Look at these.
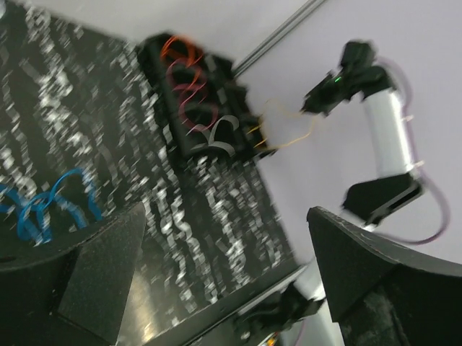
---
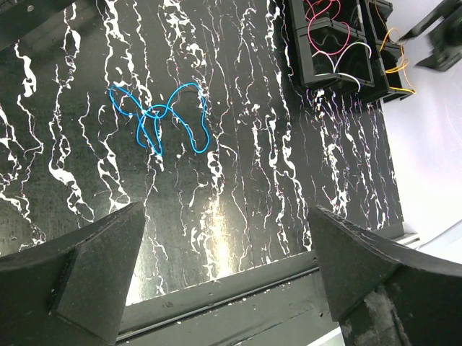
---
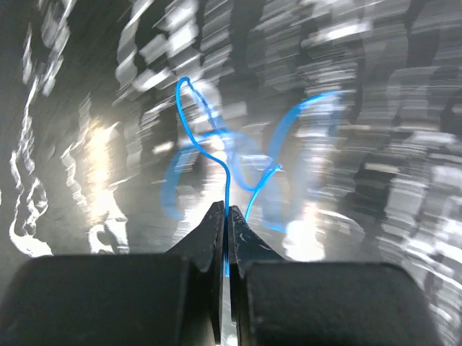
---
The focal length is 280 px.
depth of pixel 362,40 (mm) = 208
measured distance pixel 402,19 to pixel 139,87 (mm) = 202
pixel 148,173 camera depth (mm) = 203
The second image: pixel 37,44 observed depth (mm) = 352
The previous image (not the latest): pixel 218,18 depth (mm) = 517
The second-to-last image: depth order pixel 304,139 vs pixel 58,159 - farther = pixel 304,139
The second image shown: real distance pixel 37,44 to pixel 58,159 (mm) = 150
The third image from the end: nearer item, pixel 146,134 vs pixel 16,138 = pixel 16,138
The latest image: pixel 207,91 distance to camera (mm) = 197
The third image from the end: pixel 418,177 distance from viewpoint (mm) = 512
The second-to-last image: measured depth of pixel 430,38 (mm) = 590
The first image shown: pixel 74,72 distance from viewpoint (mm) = 586
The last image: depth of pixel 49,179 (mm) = 192
